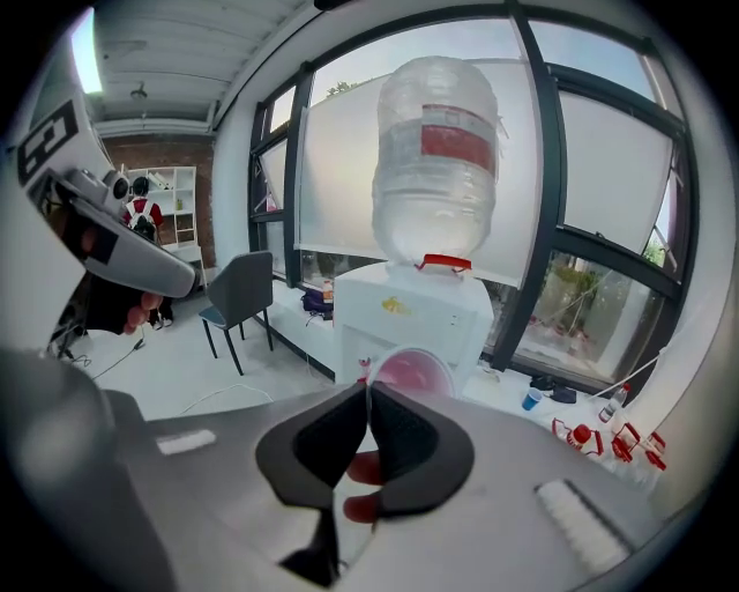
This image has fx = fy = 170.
### How far is the dark chair seen at <240, 295> from me, looking through this camera? [centimeters]
Roughly 82.6 centimeters.

### Using depth, how far is the point at <248, 160> from the dark chair seen at <240, 295>? [centimeters]
Roughly 191.9 centimeters.

### Depth reading at the point at <330, 380>? [centimeters]
Roughly 107.0 centimeters.

### What's the depth of the point at <248, 160> in this frame? [centimeters]
Roughly 152.3 centimeters.

### If I'm looking through this camera, how far away is the point at <468, 385>? [centimeters]
Roughly 63.6 centimeters.

### I want the one farther from the camera, the point at <367, 216> or the point at <268, 197>.
The point at <268, 197>.

### The point at <367, 216> from the point at <268, 197>, distance? [centimeters]
Roughly 142.9 centimeters.

### Now determine: the point at <266, 146> or the point at <407, 394>, which is farther from the camera?
The point at <266, 146>.

